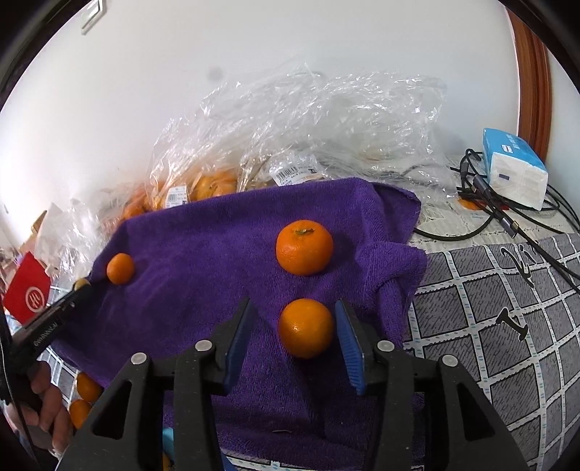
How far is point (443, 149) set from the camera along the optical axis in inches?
11.45

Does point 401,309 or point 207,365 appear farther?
point 401,309

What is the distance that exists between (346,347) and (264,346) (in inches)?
2.60

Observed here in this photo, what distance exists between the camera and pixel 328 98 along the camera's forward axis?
0.712 feet

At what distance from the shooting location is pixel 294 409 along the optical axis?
0.330ft

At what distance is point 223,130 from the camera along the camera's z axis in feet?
0.923

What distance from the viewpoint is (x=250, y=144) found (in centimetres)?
28.2

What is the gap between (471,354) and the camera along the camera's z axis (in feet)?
0.310

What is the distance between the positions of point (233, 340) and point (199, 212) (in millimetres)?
190

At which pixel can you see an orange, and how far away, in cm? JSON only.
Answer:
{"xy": [306, 328], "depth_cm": 10.0}

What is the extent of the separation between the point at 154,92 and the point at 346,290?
0.435 m

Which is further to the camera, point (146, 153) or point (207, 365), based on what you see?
point (146, 153)

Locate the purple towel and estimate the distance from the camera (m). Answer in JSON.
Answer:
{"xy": [203, 254], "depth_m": 0.215}

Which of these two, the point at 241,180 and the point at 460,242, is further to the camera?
the point at 241,180

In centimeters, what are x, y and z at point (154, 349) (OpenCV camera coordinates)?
(-11.6, 8.5, 14.4)

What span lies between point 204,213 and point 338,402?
0.219m

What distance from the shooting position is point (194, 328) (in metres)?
0.154

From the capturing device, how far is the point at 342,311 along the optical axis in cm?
10.1

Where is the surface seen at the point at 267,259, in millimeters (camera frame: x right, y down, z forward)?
(-23, 11, 190)
